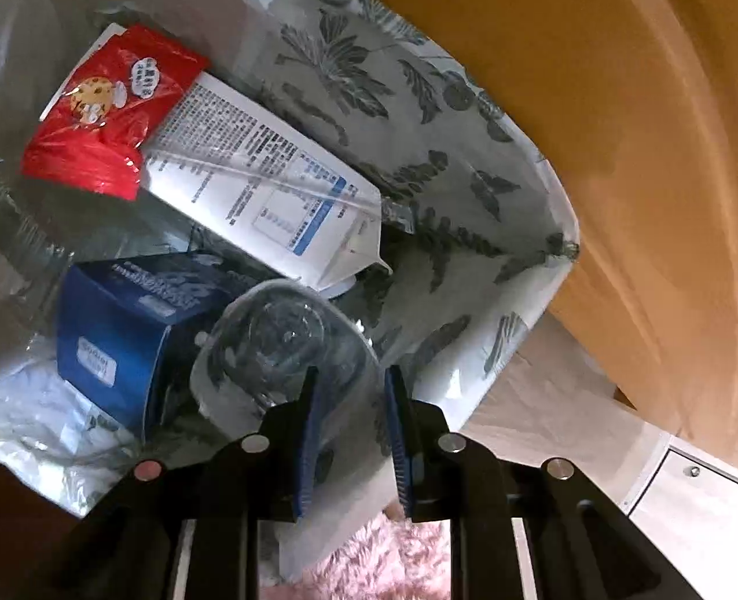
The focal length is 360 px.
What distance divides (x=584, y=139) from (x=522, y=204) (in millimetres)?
45

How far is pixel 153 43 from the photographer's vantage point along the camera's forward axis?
12.5 cm

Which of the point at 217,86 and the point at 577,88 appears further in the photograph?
the point at 217,86

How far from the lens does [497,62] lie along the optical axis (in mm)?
91

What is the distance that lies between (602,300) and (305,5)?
0.245m

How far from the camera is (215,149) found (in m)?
0.158

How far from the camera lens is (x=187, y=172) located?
156 mm

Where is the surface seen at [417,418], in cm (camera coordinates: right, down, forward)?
(1.4, 3.4, 9.7)

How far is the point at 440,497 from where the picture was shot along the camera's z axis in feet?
0.234

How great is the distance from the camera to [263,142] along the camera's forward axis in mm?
167

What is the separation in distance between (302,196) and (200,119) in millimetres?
70

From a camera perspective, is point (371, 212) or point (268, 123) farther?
point (371, 212)

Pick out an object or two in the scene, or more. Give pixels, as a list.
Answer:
- pink shaggy rug (369,585)
- clear bottle (282,348)
- blue box (114,342)

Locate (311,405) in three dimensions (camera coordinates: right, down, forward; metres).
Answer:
(-0.017, 0.031, 0.101)

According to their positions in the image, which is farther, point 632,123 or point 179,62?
point 179,62

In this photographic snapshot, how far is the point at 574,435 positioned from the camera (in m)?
0.495

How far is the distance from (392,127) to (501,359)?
0.111 meters

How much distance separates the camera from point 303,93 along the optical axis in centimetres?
15.4
